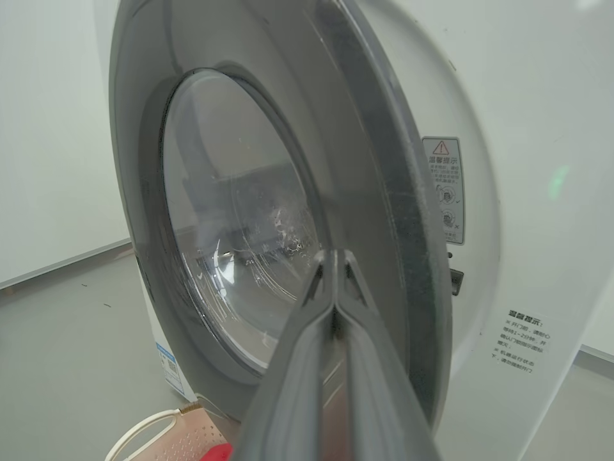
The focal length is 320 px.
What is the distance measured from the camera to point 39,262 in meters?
0.94

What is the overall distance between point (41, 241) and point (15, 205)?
0.420 ft

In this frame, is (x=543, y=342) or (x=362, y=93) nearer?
(x=362, y=93)

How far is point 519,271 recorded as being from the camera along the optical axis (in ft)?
0.60

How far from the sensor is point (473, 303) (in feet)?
0.72

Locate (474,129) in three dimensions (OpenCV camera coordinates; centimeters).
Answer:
(10.0, -6.1, 18.4)

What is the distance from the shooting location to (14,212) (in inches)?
33.21

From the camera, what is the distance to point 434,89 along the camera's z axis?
0.625 feet

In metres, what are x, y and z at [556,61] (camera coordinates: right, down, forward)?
(0.120, -0.081, 0.141)

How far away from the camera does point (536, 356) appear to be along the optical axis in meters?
0.19

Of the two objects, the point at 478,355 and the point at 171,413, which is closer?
the point at 478,355

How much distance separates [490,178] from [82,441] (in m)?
0.73

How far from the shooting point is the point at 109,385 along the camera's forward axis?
640 millimetres

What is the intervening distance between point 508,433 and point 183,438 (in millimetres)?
448

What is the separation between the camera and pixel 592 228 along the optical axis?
0.502 ft

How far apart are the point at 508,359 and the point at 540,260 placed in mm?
75

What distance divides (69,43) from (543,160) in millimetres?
1051

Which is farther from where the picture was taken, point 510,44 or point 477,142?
point 477,142

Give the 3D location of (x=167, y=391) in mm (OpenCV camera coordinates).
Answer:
(-279, 322, 635)

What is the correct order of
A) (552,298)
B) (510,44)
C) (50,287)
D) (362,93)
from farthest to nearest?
(50,287) > (552,298) > (510,44) > (362,93)

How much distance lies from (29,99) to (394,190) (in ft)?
3.37

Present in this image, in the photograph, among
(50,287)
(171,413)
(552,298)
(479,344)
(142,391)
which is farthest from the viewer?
(50,287)

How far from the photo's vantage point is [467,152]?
19.1 cm
